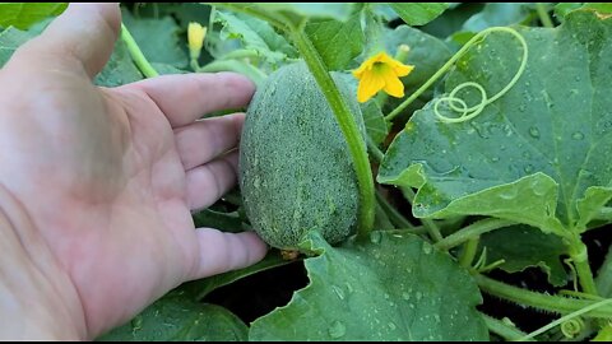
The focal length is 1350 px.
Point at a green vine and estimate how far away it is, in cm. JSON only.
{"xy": [478, 87], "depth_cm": 76.9}
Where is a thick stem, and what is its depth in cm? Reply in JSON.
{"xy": [347, 131], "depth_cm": 70.8}
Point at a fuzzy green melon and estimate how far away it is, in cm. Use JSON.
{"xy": [297, 161], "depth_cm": 72.6}
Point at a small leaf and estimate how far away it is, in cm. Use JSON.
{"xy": [379, 294], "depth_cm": 69.1}
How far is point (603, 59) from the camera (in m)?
0.757
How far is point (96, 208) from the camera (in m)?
0.697
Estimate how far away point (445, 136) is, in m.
0.751
